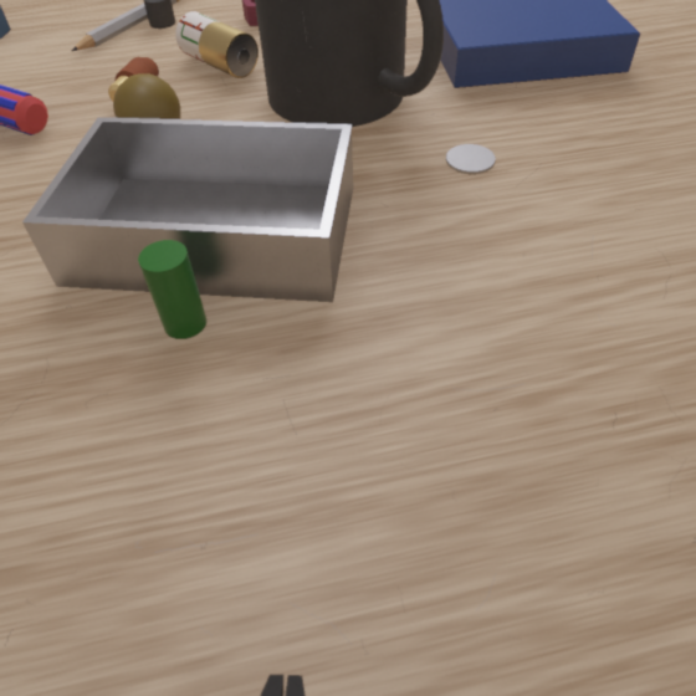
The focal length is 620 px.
> Would the hand remain short of the battery located at (x=218, y=44) following a 0.17 metres forward move along its axis? (yes/no)
yes
> Is the cylinder located at (x=173, y=288) right of the gripper or left of it? Answer in a sentence.
From the hand's current position, the cylinder located at (x=173, y=288) is to the left.
> For alignment with the battery located at (x=218, y=44), is a rightward move of the end effector required? (yes/no)
no
> How far must I translate sideways so my jaws align with the mug located at (x=343, y=57)? Answer in a sentence.
Taken left-right from the claw, the mug located at (x=343, y=57) is located 0.011 metres to the right.
> Find: distance between gripper tips and the coin located at (x=470, y=159). Answer in a sentence.
From the fingertips, the distance to the coin located at (x=470, y=159) comes to 0.259 metres.
